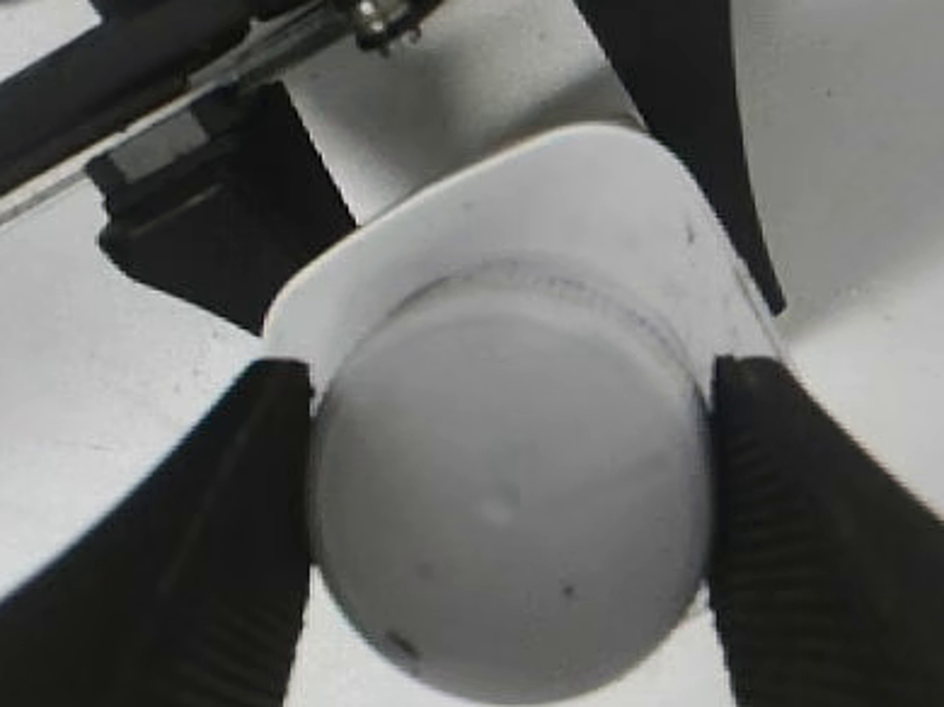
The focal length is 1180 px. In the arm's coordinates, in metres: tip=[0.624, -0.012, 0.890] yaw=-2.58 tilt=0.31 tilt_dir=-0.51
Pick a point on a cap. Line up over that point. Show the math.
Cap: at (507, 519)
Going straight down, the gripper lands at: (514, 447)
Gap right in the image ≈ 0.002 m
Gap up in the image ≈ 0.000 m
Image right, in the arm's axes = (cos(yaw), sin(yaw)) = (cos(-2.58), sin(-2.58)) = (-0.846, -0.533)
Image up, in the arm's axes = (-sin(yaw), cos(yaw)) = (0.533, -0.846)
Move = gap right × image right + gap up × image up = 0.002 × (-0.846, -0.533) + 0.000 × (0.533, -0.846) = (-0.002, -0.001) m
New position = tip + move = (0.624, -0.012) + (-0.002, -0.001) = (0.622, -0.013) m
Length of the move = √((-0.002)² + (-0.001)²) = 0.002 m
Lined up before the move (within 0.02 m)? 0.002 < 0.02, so yes
